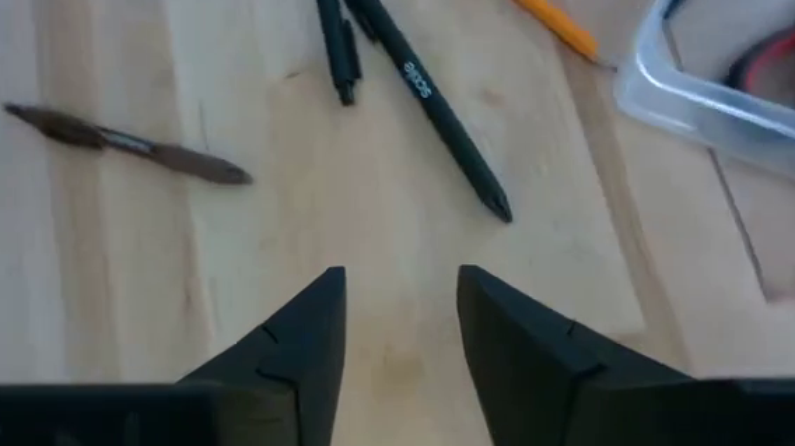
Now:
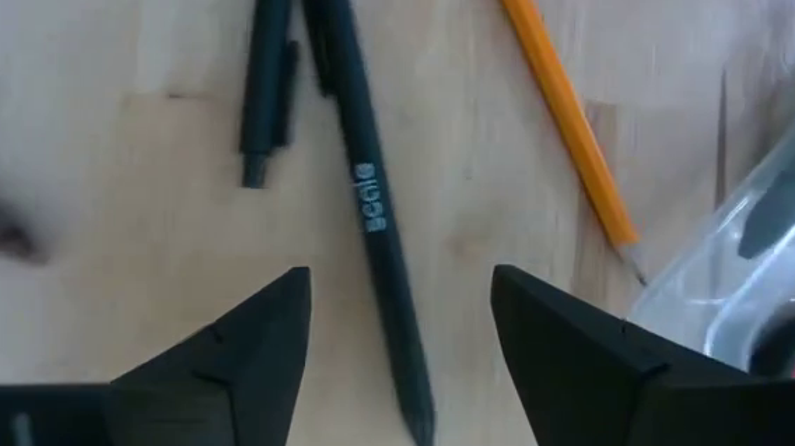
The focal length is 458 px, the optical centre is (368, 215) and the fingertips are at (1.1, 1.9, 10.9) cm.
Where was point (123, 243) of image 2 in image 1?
[291, 161]
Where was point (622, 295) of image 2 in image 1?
[607, 87]
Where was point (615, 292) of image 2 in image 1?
[602, 87]
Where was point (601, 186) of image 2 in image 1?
[562, 25]
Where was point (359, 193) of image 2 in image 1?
[410, 80]
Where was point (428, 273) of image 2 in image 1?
[471, 114]
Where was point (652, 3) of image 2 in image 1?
out of view
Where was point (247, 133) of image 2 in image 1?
[337, 75]
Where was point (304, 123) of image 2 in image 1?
[367, 61]
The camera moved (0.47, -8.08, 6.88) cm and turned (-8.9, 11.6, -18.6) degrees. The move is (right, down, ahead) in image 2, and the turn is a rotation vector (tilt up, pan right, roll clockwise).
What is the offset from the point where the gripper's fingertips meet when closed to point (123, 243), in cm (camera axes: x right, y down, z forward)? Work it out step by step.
Match in image 1: (291, 161)
Lens distortion: small
Corrected for the turn = (291, 161) rotated by (8.9, -11.6, 18.6) degrees = (224, 43)
Disparity in y = 43 - 243 = -200 px
Pixels from centre = 43 - 215 = -172 px
Depth = (focal length × move down - pixels from centre × move ahead) / disparity = (458 × (-8.08) - (-172) × 6.88) / (-200) = (-3700.64 - (-1183.36)) / (-200) = -2517.28 / (-200) = 12.6 cm
Right of the camera = (x - centre x) × depth / focal length = (123 - 368) × 12.6 / 458 = -6.7 cm
Down from the camera = (y - centre y) × depth / focal length = (243 - 215) × 12.6 / 458 = 0.8 cm
Offset = (right, down, depth) - fingertips = (-6.7, 0.8, 12.6) - (1.1, 1.9, 10.9) = (-7.8, -1.1, 1.7) cm
Between the fingers? no
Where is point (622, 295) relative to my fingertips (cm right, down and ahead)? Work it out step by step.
Match in image 1: (607, 87)
Lens distortion: small
Corrected for the turn = (607, 87) rotated by (8.9, -11.6, 18.6) degrees = (544, 89)
Disparity in y = 89 - 295 = -206 px
Pixels from centre = 89 - 215 = -126 px
Depth = (focal length × move down - pixels from centre × move ahead) / disparity = (458 × (-8.08) - (-126) × 6.88) / (-206) = (-3700.64 - (-866.88)) / (-206) = -2833.76 / (-206) = 13.8 cm
Right of the camera = (x - centre x) × depth / focal length = (622 - 368) × 13.8 / 458 = 7.7 cm
Down from the camera = (y - centre y) × depth / focal length = (295 - 215) × 13.8 / 458 = 2.4 cm
Offset = (right, down, depth) - fingertips = (7.7, 2.4, 13.8) - (1.1, 1.9, 10.9) = (6.6, 0.5, 2.9) cm
Between the fingers? no
